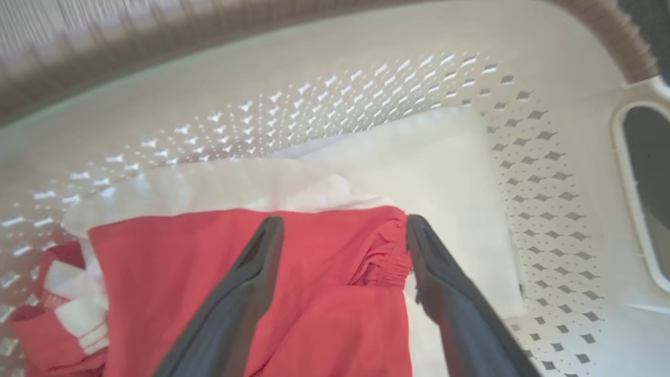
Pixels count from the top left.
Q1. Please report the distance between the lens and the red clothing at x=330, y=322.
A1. approx. 0.185 metres

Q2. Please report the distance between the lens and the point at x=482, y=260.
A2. approx. 0.226 metres

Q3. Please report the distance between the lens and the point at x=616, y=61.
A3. approx. 0.118 metres

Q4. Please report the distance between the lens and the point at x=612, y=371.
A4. approx. 0.157 metres

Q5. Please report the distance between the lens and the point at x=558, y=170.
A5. approx. 0.166 metres

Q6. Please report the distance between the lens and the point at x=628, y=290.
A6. approx. 0.153 metres

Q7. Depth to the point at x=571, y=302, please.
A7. approx. 0.183 metres

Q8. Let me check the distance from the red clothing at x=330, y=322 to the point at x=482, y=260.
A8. approx. 0.124 metres

